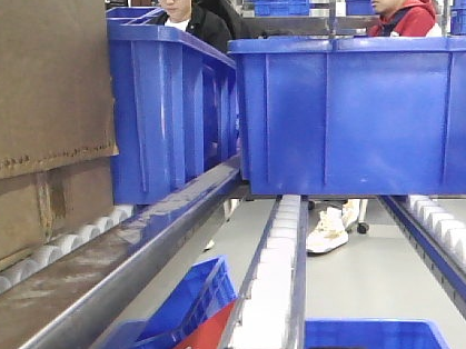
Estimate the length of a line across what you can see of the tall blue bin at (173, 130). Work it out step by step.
Actual size ≈ 16.0 cm
Endpoints: (170, 28), (176, 188)
Apparent size = √((176 - 170)² + (188 - 28)²) = 160 px
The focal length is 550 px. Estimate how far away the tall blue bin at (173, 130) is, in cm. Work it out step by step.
Distance from the camera = focal length · actual size / apparent size = 550 · 16.0 / 160 = 55.0 cm
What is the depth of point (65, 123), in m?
0.42
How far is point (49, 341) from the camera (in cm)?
23.4
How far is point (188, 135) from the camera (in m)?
0.64
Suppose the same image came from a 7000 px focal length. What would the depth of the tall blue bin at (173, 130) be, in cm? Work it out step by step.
Distance from the camera = focal length · actual size / apparent size = 7000 · 16.0 / 160 = 700.0 cm
